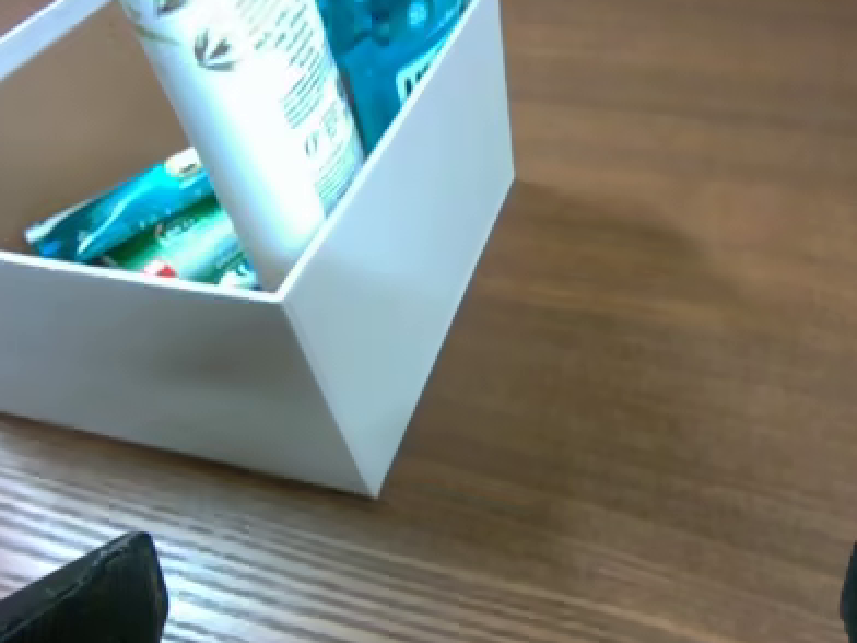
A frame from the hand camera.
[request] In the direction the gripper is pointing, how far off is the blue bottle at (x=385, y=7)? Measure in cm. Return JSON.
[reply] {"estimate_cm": 17.6}
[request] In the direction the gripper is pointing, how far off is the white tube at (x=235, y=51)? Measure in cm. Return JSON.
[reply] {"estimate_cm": 10.9}
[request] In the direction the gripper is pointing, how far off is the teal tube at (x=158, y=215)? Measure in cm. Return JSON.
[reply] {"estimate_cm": 21.4}
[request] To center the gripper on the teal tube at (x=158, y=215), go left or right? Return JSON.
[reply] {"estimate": "left"}
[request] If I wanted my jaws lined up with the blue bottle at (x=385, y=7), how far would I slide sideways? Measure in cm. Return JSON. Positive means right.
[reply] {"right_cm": -4.5}
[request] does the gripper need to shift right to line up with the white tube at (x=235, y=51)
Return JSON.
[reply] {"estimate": false}
